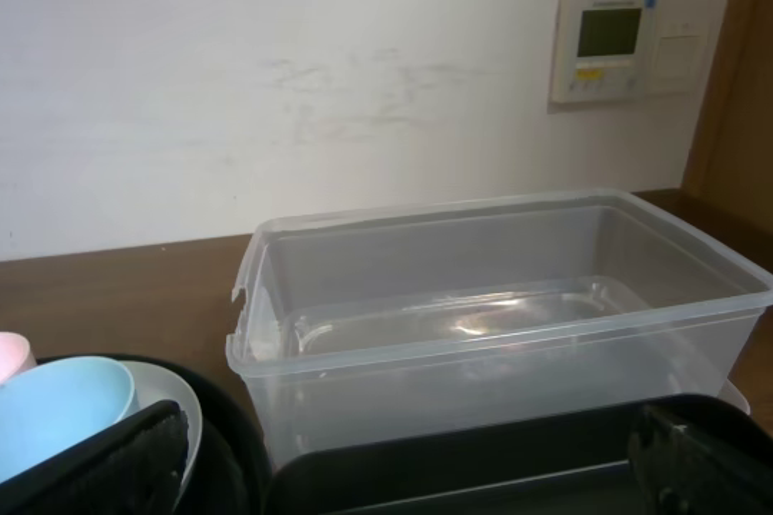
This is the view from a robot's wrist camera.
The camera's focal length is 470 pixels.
> Left or right: where is the small pale blue cup relative to the jaws?
left
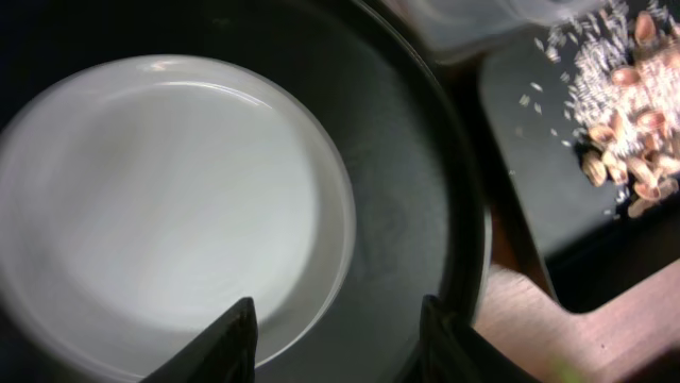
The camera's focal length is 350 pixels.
> Left or right: where is the plate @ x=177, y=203 relative to the jaws?
left
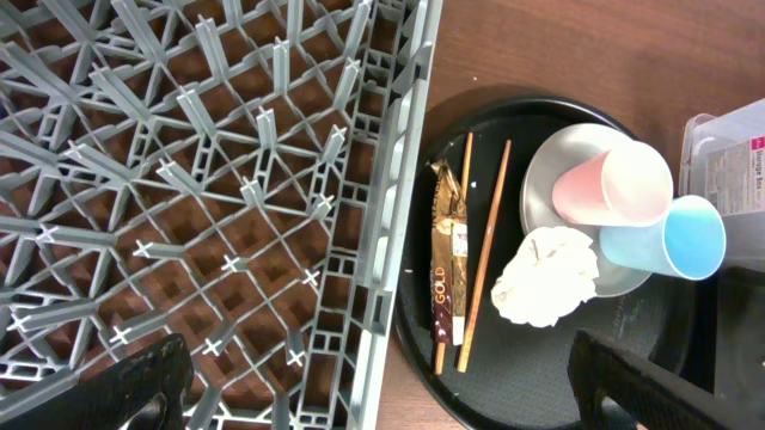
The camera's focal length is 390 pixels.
> Left or right: where is the white tissue relative to the jaws?
right
